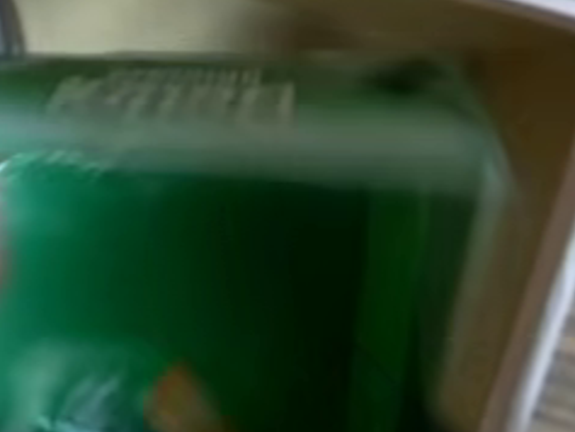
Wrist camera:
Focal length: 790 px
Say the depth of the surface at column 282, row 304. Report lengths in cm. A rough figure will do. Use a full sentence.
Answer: The range from the camera to the surface at column 282, row 304 is 6 centimeters.
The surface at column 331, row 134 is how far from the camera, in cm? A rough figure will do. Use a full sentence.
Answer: The estimated depth of the surface at column 331, row 134 from the camera is 6 centimeters.
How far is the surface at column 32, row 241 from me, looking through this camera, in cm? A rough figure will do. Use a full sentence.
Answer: The camera is separated from the surface at column 32, row 241 by 6 centimeters.
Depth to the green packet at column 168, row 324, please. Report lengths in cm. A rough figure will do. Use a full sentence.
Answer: The distance from the camera to the green packet at column 168, row 324 is 6 centimeters.
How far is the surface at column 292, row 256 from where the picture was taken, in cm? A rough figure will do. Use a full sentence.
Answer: From the viewpoint of this photo, the surface at column 292, row 256 is 6 centimeters away.
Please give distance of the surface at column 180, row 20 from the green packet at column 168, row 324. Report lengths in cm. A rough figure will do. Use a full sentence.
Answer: The estimated distance from the green packet at column 168, row 324 to the surface at column 180, row 20 is 15 centimeters.
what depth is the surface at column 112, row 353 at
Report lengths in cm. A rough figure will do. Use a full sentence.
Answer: The camera sees the surface at column 112, row 353 at a depth of 6 centimeters.
